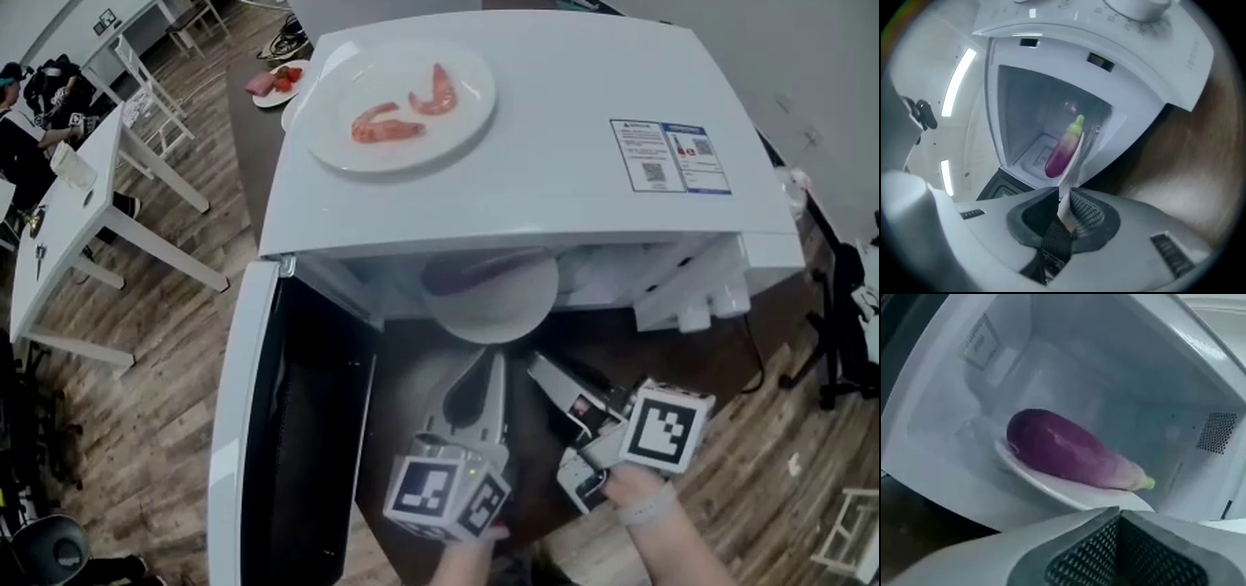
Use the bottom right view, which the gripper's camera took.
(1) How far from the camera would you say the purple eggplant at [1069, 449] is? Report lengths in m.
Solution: 0.144 meters.
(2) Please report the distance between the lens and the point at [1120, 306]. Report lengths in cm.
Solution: 14.4 centimeters.
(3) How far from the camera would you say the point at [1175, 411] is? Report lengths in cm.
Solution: 29.0 centimeters.
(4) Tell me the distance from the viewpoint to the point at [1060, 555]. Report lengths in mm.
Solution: 72 millimeters.
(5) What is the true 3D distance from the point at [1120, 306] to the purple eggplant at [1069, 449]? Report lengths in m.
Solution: 0.129 meters.
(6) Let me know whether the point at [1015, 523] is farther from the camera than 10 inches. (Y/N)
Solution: N.
